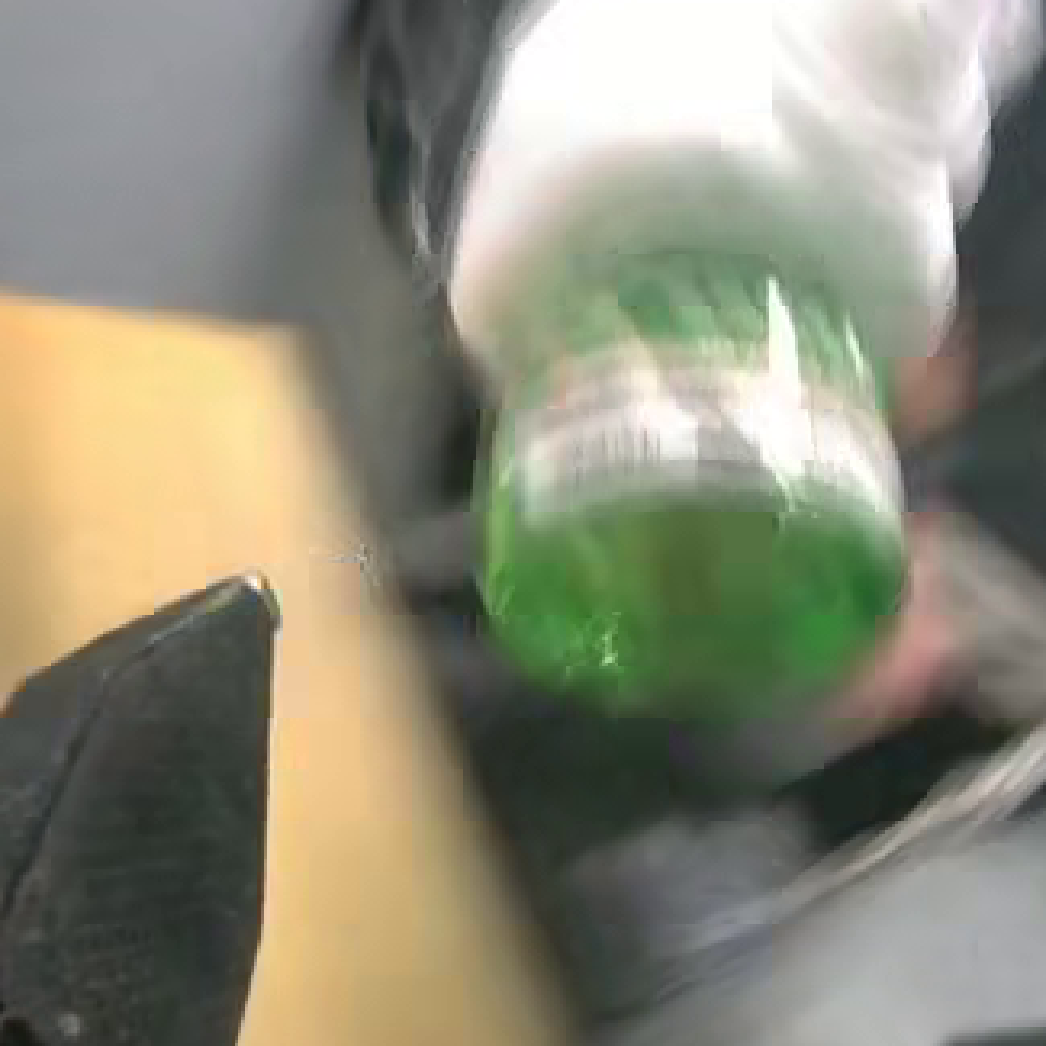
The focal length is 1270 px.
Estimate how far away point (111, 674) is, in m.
0.083
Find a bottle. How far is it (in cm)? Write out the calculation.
Pixel: (735, 136)
Edges: (464, 200), (946, 315)
Size in the image = sqrt((946 - 464)**2 + (315 - 200)**2) = 496 px
Real size ~ 4.9 cm
Depth = focal length * real size / size in the image = 1270 * 4.9 / 496 = 12.5 cm
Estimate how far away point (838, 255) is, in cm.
11.9
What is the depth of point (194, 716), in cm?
8.9
